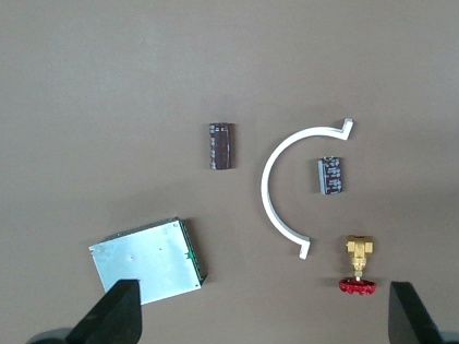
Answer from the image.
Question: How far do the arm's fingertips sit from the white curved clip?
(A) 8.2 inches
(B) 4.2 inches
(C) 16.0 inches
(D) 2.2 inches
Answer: C

